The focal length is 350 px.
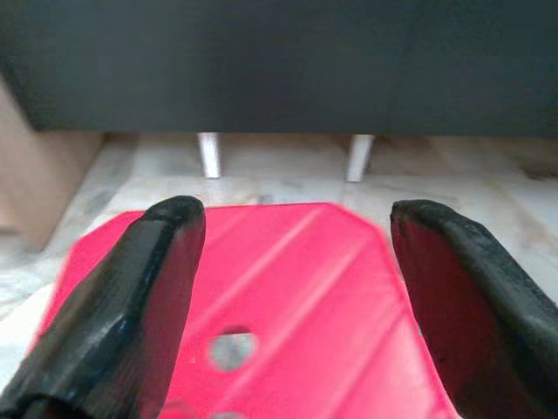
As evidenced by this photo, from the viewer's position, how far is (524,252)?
82.2 cm

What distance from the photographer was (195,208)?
0.303ft

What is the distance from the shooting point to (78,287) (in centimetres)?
6.1

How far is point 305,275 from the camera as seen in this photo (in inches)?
10.37

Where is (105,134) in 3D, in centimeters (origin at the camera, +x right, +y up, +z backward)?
(-53.2, 21.7, -108.6)

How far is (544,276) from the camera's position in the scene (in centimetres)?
77.9

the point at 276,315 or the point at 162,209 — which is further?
the point at 276,315

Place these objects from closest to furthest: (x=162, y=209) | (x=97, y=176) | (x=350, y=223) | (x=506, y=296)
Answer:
(x=506, y=296)
(x=162, y=209)
(x=350, y=223)
(x=97, y=176)

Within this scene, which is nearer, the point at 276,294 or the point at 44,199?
the point at 276,294

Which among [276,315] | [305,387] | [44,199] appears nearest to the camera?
[305,387]

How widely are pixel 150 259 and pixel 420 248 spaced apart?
60mm

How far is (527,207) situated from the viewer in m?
0.924

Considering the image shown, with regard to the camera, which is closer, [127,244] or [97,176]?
[127,244]

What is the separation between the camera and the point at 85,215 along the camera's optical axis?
2.886 ft

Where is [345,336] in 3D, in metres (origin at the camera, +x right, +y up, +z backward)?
(0.043, -0.084, -0.229)

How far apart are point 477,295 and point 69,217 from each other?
3.217 feet

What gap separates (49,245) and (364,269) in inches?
31.88

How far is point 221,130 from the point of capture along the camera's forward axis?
765 mm

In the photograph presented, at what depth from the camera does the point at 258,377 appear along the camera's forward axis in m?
0.209

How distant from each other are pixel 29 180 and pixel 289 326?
2.518 feet

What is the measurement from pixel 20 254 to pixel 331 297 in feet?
2.719

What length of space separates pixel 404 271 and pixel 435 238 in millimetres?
22

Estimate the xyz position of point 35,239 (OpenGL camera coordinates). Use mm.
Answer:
(-540, -75, -783)
